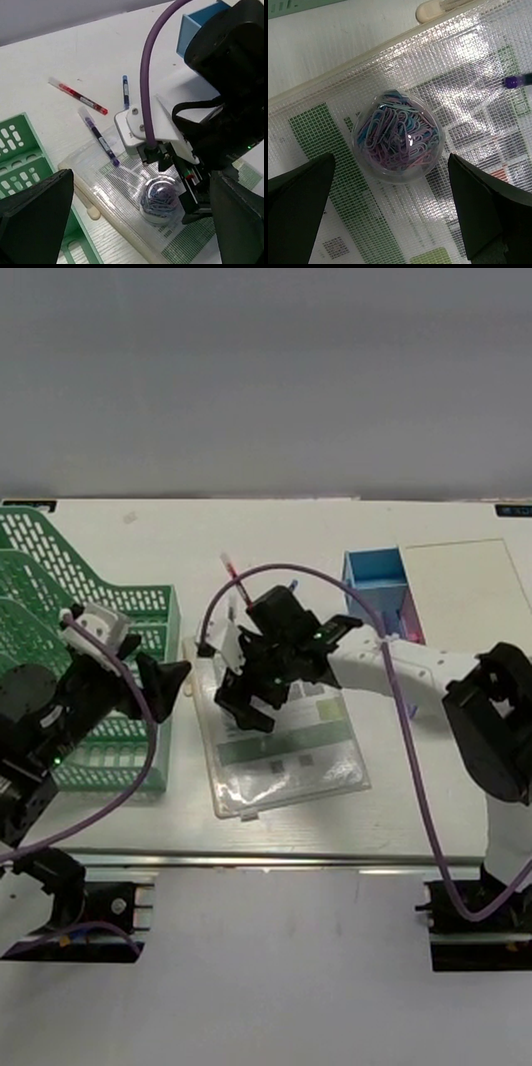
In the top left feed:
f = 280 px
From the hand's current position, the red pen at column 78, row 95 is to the left.
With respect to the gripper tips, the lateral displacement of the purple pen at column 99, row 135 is 8.4cm left.
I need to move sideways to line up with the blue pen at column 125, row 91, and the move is 4.4cm left.
